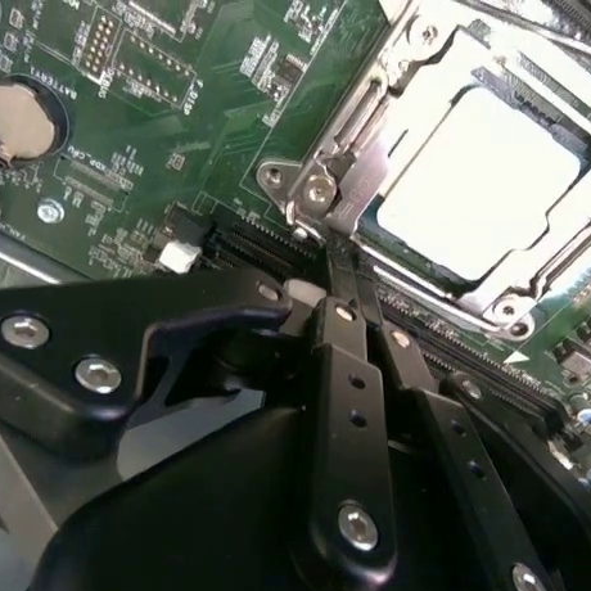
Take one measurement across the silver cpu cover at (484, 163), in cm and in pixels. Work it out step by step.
Physical size ≈ 7.4 cm
Endpoints: (391, 283), (568, 56)
Size in the image = sqrt((568 - 391)^2 + (283 - 56)^2) = 288 px
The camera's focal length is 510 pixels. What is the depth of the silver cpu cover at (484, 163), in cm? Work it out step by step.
Depth = focal length * physical size / size in the image = 510 * 7.4 / 288 = 13.1 cm
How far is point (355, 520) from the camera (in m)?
0.06
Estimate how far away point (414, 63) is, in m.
0.12
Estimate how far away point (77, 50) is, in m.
0.13
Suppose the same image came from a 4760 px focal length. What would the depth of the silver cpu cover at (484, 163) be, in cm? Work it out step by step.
Depth = focal length * physical size / size in the image = 4760 * 7.4 / 288 = 122.3 cm
